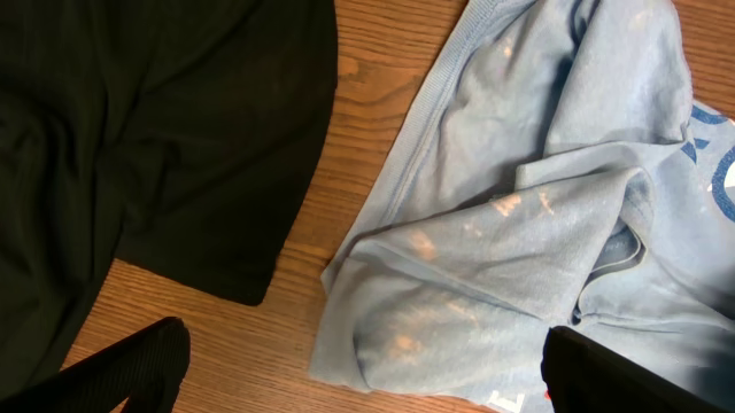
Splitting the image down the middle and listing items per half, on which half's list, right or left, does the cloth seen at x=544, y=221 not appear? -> Left
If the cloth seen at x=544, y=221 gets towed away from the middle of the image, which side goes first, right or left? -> Right
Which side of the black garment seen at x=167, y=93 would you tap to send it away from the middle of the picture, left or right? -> Right
